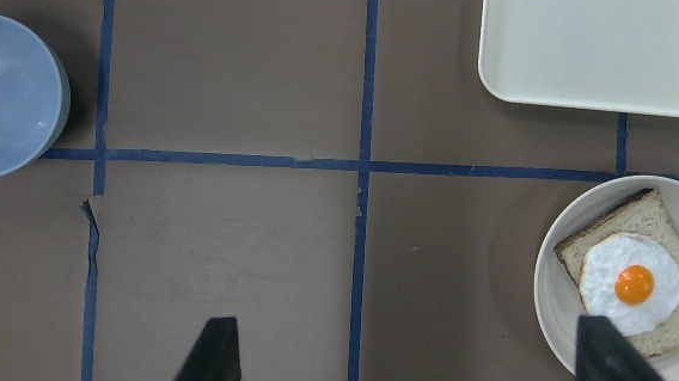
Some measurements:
Q: How far to the left or right of where the gripper is pointing is the plate @ (560, 323)?
A. 17 cm right
B. 17 cm left
A: A
Q: Estimate how much forward motion is left before the fingertips draw even with the plate @ (560, 323).
A. 17 cm
B. 33 cm
A: B
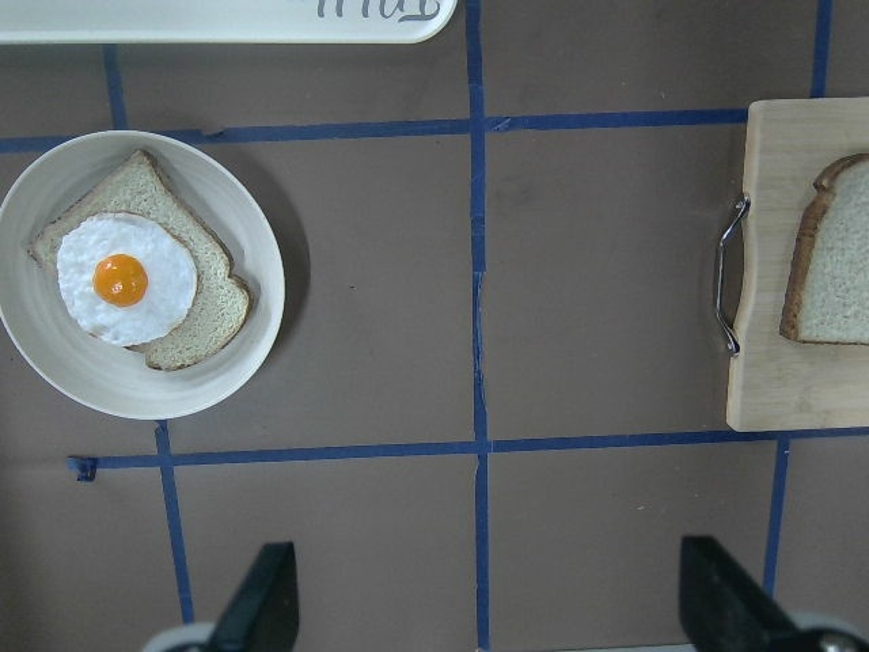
Q: How far to the left or right of where the gripper is pointing is the bread @ (841, 250)?
A. 27 cm left
B. 27 cm right
A: B
Q: Estimate how much forward motion is left before the fingertips draw even with the plate @ (82, 387).
A. 6 cm
B. 3 cm
C. 29 cm
D. 14 cm
A: C
